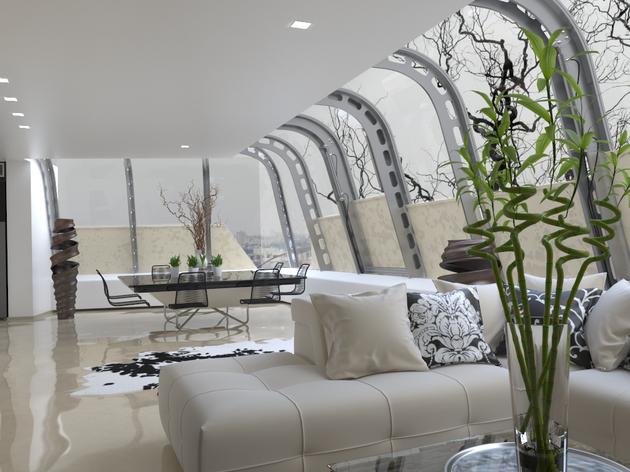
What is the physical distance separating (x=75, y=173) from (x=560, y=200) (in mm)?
10877

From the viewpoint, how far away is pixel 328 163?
28.8ft

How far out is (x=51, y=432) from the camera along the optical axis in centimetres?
365

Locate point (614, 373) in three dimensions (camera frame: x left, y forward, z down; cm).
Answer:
(-157, 286, 72)

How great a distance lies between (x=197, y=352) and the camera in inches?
248

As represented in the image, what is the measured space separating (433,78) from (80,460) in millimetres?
4999

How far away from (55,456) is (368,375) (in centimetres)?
192

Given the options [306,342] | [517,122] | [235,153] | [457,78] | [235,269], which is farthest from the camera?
[235,269]

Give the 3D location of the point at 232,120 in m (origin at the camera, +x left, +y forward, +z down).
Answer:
(1.09, 7.26, -1.53)

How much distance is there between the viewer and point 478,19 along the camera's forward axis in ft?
16.1

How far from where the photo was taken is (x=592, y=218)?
4.61 metres

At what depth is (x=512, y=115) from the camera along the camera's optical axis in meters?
5.39

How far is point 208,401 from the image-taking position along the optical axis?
8.46 ft

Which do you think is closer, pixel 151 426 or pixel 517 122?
pixel 151 426

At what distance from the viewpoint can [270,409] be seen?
2.47 metres

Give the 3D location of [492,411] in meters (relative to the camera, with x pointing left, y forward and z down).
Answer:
(-0.93, 2.85, 0.92)

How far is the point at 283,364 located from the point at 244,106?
397 centimetres

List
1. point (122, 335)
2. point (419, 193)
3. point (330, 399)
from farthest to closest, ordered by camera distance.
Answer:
point (122, 335)
point (419, 193)
point (330, 399)

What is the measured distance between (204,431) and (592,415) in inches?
72.9

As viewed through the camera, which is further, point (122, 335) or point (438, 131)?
point (122, 335)

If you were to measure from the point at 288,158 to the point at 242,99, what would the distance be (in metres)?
3.94

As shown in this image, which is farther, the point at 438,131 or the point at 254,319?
the point at 254,319

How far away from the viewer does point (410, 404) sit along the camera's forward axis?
8.79 feet
